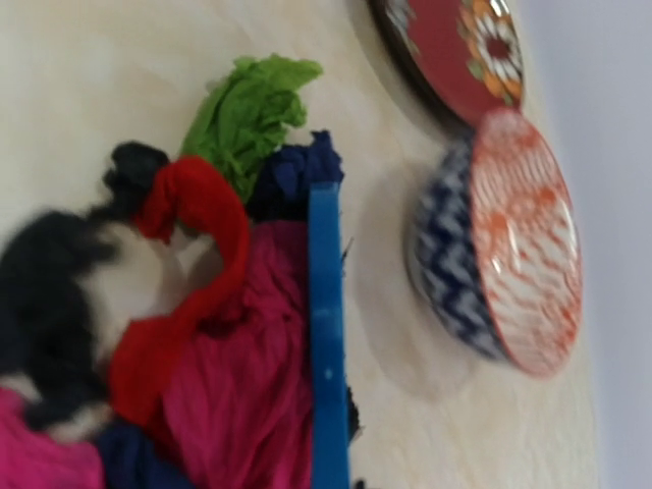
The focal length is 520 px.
Q1. Determine whether the spot at 503,39 is positioned farther from the camera than the spot at 636,470.
A1. nope

Q2. Which one is closer up, the spot at 503,159 or the spot at 606,327?
A2. the spot at 503,159

Q3. Looking at this photo, what's the depth of the spot at 288,415, in cm?
A3. about 11.8 cm

Q4. Please tell me whether the spot at 434,220 or the spot at 75,337 is farther from the camera.
A4. the spot at 434,220

